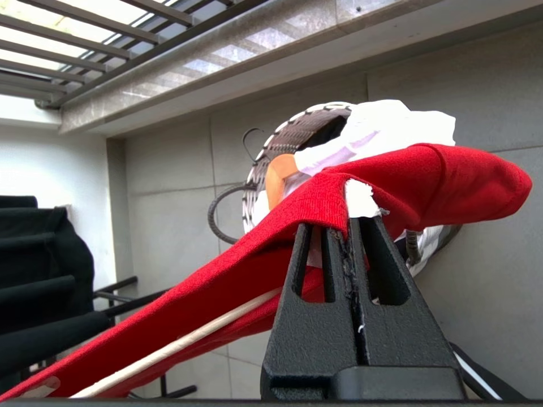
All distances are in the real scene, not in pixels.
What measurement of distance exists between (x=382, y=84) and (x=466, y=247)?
0.424m

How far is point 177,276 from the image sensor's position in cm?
146.7

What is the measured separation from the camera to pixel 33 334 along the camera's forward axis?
62.8 centimetres

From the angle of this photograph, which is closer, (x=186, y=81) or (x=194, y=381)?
(x=186, y=81)

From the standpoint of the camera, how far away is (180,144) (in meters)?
1.392

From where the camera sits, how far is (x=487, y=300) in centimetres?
72.4

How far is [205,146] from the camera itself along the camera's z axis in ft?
4.265

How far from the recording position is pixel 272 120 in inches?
42.99

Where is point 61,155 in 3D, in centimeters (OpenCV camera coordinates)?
(-80.0, -18.4, 147.7)

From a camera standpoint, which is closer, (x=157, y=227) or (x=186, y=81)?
(x=186, y=81)

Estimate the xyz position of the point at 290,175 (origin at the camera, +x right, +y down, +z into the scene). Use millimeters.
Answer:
(34, -48, 629)

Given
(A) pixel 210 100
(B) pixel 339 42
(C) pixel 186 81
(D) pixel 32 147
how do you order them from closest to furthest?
(B) pixel 339 42 < (C) pixel 186 81 < (A) pixel 210 100 < (D) pixel 32 147

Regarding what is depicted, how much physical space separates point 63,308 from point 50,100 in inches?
33.15

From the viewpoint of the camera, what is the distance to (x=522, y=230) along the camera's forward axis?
675mm

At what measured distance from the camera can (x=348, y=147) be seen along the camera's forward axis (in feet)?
1.714

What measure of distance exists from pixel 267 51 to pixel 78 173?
3.657 feet

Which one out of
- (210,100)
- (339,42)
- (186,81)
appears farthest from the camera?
(210,100)

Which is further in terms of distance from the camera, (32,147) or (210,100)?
(32,147)

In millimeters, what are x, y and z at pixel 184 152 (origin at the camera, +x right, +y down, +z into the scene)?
(-314, -187, 1379)

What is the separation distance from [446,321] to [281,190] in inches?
19.30

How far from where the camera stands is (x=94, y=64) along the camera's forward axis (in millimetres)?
1016

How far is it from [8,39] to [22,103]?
432 mm

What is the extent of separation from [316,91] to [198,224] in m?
0.660
